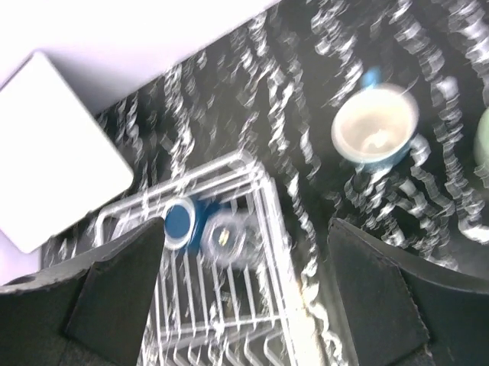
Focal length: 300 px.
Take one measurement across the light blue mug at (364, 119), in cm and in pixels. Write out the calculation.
Real size ~ 8.4 cm
Edges: (340, 107), (409, 142)
Size in the image = sqrt((409 - 340)**2 + (142 - 107)**2) = 77 px
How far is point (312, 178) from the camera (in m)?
0.454
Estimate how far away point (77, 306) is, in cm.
7.4
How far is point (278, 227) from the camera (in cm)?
46.5
